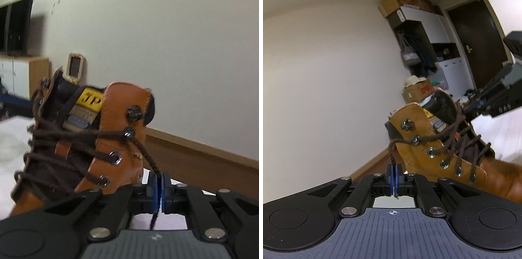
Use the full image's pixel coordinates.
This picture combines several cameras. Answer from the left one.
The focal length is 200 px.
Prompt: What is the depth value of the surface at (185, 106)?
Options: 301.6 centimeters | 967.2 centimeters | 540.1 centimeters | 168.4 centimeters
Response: 168.4 centimeters

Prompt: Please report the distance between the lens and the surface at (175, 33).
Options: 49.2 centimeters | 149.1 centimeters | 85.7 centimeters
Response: 149.1 centimeters

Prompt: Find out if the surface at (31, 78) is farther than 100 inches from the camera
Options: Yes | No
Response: No

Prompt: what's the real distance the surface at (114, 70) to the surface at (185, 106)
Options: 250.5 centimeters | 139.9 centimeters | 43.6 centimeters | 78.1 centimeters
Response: 78.1 centimeters

